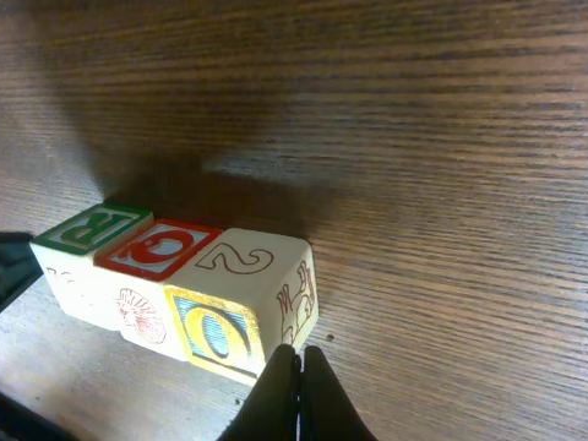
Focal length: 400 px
Of the two, the spot at column 567, row 359 and the spot at column 129, row 115, which is closest to the camera?
Answer:
spot at column 567, row 359
So how far away from us is the spot at column 77, row 391 in this picture, in inches?
Answer:
11
whats closer to the camera the spot at column 584, row 180 or the spot at column 128, row 292
Answer:
spot at column 584, row 180
What's the depth to the spot at column 428, row 277, in inches?
Answer:
4
Say the depth of the spot at column 452, row 366. [inches]
Answer:
4
Give an estimate of the distance between the spot at column 428, row 277 and the spot at column 129, row 115. [inches]
Answer:
4
